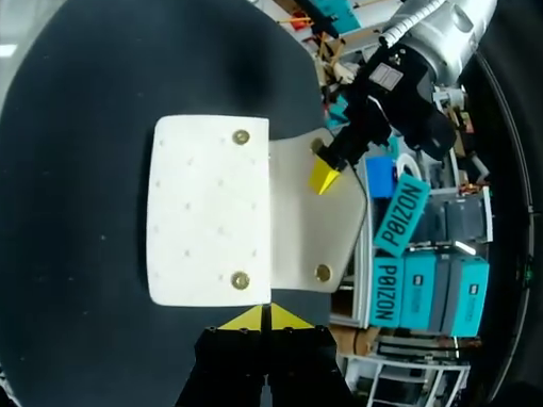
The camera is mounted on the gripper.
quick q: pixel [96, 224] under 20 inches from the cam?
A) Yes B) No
A) Yes

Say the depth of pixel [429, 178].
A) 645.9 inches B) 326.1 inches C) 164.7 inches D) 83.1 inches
D) 83.1 inches

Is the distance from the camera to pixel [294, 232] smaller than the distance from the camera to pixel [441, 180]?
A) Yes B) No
A) Yes

